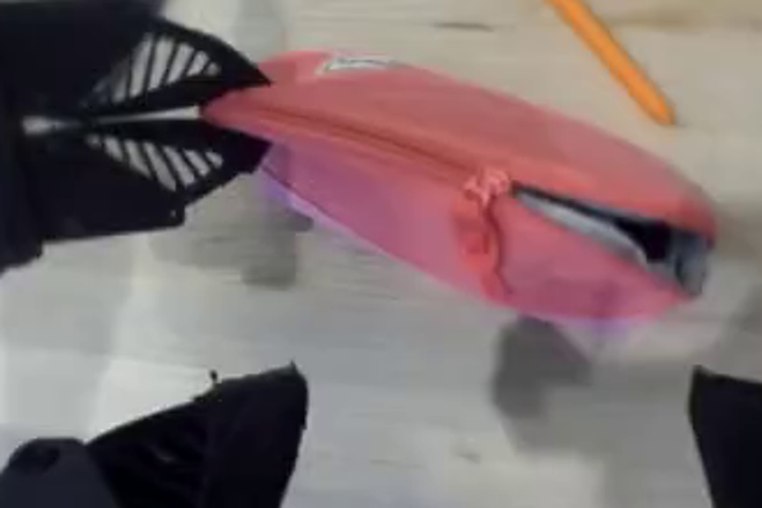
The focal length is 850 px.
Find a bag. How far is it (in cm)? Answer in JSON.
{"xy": [412, 167], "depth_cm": 32.3}
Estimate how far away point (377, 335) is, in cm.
42.6
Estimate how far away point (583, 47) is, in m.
0.397
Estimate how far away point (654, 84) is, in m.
0.390
